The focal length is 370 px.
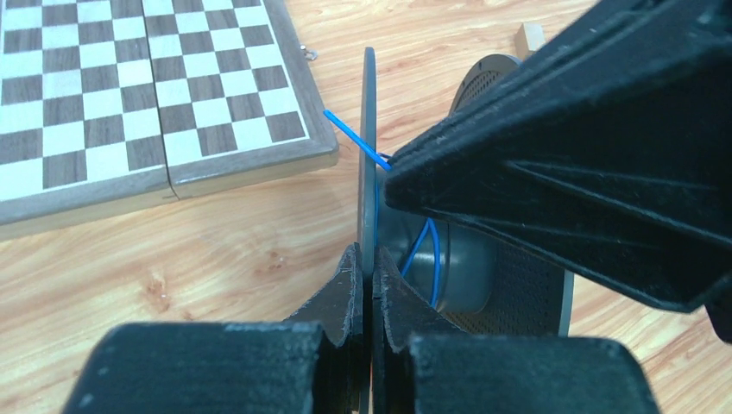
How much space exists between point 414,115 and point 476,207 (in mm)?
316

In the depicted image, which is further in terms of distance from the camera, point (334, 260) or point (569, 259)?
point (334, 260)

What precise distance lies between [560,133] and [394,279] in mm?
57

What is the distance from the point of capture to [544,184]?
0.280 feet

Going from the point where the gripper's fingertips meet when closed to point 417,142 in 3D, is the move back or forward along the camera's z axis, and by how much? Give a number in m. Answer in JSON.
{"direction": "back", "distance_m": 0.047}

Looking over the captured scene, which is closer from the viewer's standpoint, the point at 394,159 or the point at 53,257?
the point at 394,159

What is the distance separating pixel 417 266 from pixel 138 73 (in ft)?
1.077

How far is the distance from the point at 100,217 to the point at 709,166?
0.368 m

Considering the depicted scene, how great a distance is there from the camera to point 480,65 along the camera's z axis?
0.194 m

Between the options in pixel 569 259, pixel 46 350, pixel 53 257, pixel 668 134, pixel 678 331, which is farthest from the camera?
pixel 678 331

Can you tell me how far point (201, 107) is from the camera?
1.099 ft

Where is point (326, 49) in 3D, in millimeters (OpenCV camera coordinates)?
(-53, -184, 425)

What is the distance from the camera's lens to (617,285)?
0.293 feet

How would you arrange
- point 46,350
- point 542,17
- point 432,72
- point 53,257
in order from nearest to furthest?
point 46,350
point 53,257
point 432,72
point 542,17

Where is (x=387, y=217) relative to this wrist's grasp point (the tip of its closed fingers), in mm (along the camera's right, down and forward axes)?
(8, -14, 23)

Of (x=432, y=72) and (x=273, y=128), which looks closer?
(x=273, y=128)

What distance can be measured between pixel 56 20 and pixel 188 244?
0.882 feet

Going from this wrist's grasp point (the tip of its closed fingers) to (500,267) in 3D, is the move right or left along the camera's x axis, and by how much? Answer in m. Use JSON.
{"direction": "right", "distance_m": 0.060}

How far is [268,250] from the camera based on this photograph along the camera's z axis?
31.1 cm

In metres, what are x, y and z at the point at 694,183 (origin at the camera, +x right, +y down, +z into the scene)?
(0.067, -0.006, 0.077)

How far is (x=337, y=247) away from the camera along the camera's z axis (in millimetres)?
321

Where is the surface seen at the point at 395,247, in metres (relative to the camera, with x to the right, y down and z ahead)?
(0.011, 0.017, 0.172)

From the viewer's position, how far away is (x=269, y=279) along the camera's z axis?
301 mm

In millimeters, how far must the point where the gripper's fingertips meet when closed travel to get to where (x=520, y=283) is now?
63

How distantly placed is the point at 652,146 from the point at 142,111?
1.204 feet

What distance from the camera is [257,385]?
3.2 cm

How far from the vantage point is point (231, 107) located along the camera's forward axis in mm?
340
